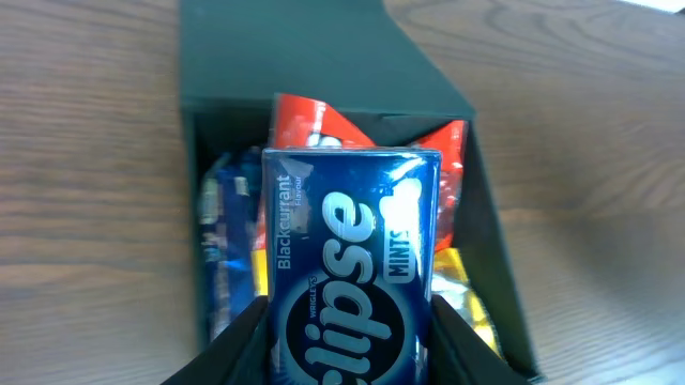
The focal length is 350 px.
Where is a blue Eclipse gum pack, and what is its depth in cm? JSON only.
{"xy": [353, 197], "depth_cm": 7.2}
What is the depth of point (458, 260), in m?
0.27
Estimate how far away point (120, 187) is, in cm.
23.4
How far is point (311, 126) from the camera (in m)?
0.20
